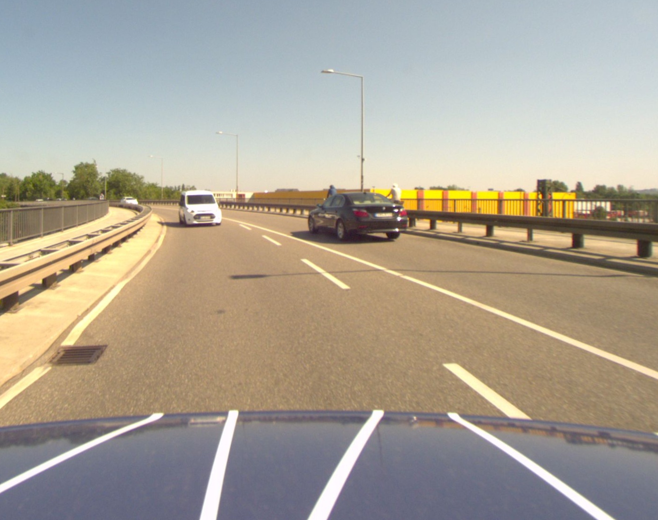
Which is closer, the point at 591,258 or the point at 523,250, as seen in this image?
the point at 591,258

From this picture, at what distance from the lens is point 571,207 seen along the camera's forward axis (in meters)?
14.0

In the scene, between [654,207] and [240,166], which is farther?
[240,166]

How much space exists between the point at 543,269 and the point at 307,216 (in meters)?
18.6

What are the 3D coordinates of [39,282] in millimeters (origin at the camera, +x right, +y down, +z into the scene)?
(-3744, 339, 4979)

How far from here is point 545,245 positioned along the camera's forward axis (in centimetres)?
1232

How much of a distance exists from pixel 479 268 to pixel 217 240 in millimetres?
8581

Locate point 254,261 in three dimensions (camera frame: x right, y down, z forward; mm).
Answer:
(-1869, 54, 10415)

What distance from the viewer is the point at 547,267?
965cm

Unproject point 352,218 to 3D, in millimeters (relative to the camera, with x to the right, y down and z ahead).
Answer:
(549, -1185, 12486)

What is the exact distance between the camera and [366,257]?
11.1 meters

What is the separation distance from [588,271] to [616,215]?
4463 millimetres

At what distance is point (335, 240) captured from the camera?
1442 cm

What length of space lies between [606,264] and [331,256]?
5337 mm

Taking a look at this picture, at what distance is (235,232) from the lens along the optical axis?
57.7 ft

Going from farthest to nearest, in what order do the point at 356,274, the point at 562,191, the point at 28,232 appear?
1. the point at 562,191
2. the point at 28,232
3. the point at 356,274

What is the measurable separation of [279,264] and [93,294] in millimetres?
4334

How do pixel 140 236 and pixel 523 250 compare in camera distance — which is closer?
pixel 523 250

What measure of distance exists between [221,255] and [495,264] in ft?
20.9

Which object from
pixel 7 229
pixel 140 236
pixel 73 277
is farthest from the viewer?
pixel 140 236

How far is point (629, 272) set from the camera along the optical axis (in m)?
8.84

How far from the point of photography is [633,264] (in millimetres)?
9404

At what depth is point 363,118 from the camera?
26.0 m
